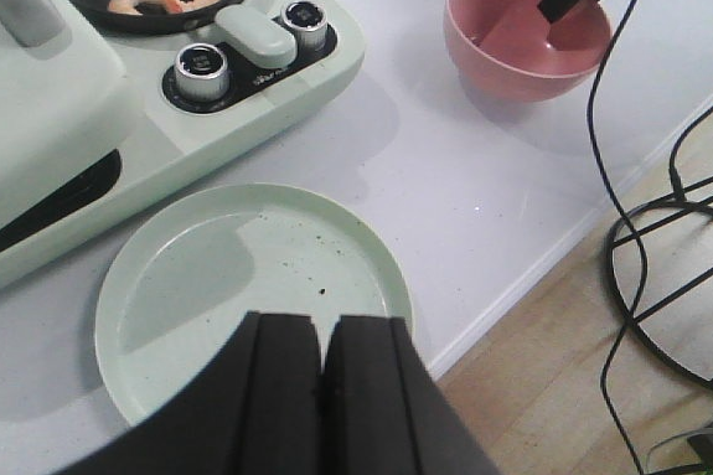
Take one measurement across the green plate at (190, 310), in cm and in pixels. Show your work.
Actual size: about 18.2 cm
Edges: (93, 334), (377, 236)
Size in the image = sqrt((377 - 93)^2 + (334 - 236)^2) = 300 px
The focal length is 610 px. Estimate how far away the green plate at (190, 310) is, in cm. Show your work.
Depth = focal length * actual size / size in the image = 610 * 18.2 / 300 = 37.0 cm
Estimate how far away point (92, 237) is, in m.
0.37
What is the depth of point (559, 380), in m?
1.24
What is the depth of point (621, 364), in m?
1.27
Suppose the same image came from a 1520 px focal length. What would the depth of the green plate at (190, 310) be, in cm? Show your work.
Depth = focal length * actual size / size in the image = 1520 * 18.2 / 300 = 92.2 cm
